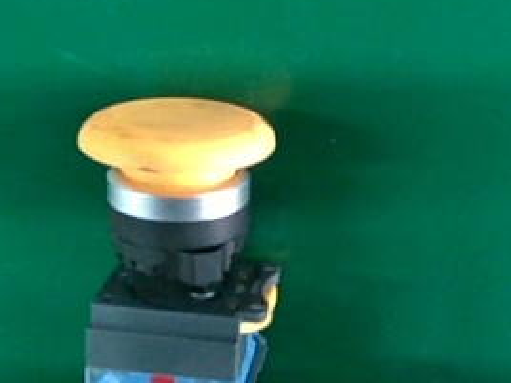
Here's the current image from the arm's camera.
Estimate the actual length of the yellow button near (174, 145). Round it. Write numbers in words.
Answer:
Four centimetres
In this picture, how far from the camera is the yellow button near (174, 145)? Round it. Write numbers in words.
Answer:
Fifteen centimetres
